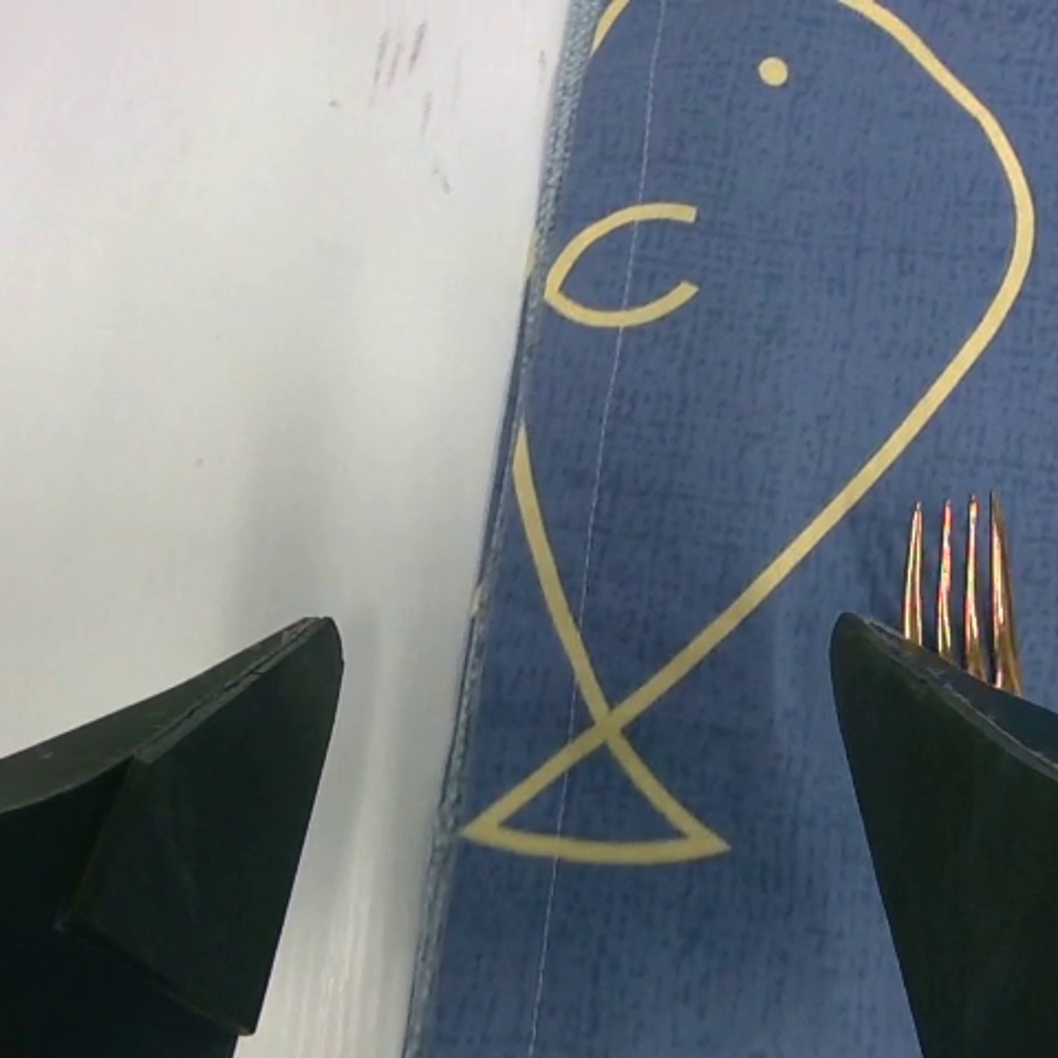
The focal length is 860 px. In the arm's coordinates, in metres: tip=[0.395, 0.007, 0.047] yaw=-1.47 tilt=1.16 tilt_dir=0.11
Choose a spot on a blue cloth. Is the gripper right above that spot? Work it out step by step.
Blue cloth: at (845, 252)
Where the gripper would land: (584, 661)
Offset right in the picture ≈ 0.058 m
Offset up in the picture ≈ 0.090 m
Picture right, in the arm's axes = (cos(yaw), sin(yaw)) = (cos(-1.47), sin(-1.47)) = (0.101, -0.995)
Picture up, in the arm's axes = (-sin(yaw), cos(yaw)) = (0.995, 0.101)
Move = offset right × picture right + offset up × picture up = 0.058 × (0.101, -0.995) + 0.090 × (0.995, 0.101) = (0.095, -0.049) m
Goal = tip + move = (0.395, 0.007) + (0.095, -0.049) = (0.490, -0.042) m
Distance to move = √(0.095² + (-0.049)²) = 0.107 m
Lined up (within 0.02 m)? 0.107 ≥ 0.02, so no
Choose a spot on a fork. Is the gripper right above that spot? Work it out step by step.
Fork: at (1001, 607)
Where the gripper would land: (584, 661)
Offset right in the picture ≈ 0.084 m
Offset up in the picture ≈ 0.011 m
Picture right, in the arm's axes = (cos(yaw), sin(yaw)) = (cos(-1.47), sin(-1.47)) = (0.101, -0.995)
Picture up, in the arm's axes = (-sin(yaw), cos(yaw)) = (0.995, 0.101)
Move = offset right × picture right + offset up × picture up = 0.084 × (0.101, -0.995) + 0.011 × (0.995, 0.101) = (0.019, -0.082) m
Goal = tip + move = (0.395, 0.007) + (0.019, -0.082) = (0.414, -0.075) m
Distance to move = √(0.019² + (-0.082)²) = 0.084 m
Lined up (within 0.02 m)? 0.084 ≥ 0.02, so no
